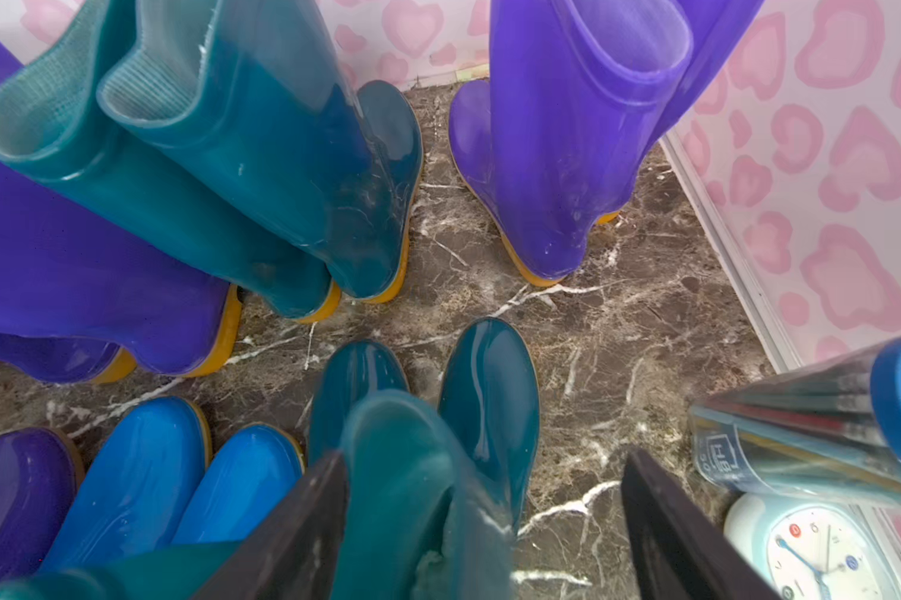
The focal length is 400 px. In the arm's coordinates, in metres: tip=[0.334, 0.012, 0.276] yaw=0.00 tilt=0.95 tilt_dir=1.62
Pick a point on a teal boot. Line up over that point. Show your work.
Teal boot: at (230, 89)
Going straight down, the gripper lands at: (498, 471)
Error right in the picture: about -0.103 m
Error up in the picture: about 0.124 m
Picture right, in the arm's axes = (cos(yaw), sin(yaw)) = (cos(0.00), sin(0.00)) = (1.000, 0.000)
Picture up, in the arm's axes = (-sin(yaw), cos(yaw)) = (0.000, 1.000)
Move = error right * picture right + error up * picture up = -0.103 * (1.000, 0.000) + 0.124 * (0.000, 1.000) = (-0.103, 0.124) m
Target = tip + move = (0.334, 0.012) + (-0.103, 0.124) = (0.231, 0.136) m
Length of the move = sqrt((-0.103)^2 + 0.124^2) = 0.161 m
Already lined up (within 0.02 m)? 0.161 >= 0.02, so no
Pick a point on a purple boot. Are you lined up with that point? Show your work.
Purple boot: at (16, 487)
Going straight down, the gripper lands at: (498, 471)
Error right in the picture: about -0.366 m
Error up in the picture: about -0.016 m
Picture right, in the arm's axes = (cos(yaw), sin(yaw)) = (cos(0.00), sin(0.00)) = (1.000, 0.000)
Picture up, in the arm's axes = (-sin(yaw), cos(yaw)) = (0.000, 1.000)
Move = error right * picture right + error up * picture up = -0.366 * (1.000, 0.000) + (-0.016) * (0.000, 1.000) = (-0.366, -0.016) m
Target = tip + move = (0.334, 0.012) + (-0.366, -0.016) = (-0.032, -0.004) m
Length of the move = sqrt((-0.366)^2 + (-0.016)^2) = 0.366 m
Lined up (within 0.02 m)? 0.366 >= 0.02, so no
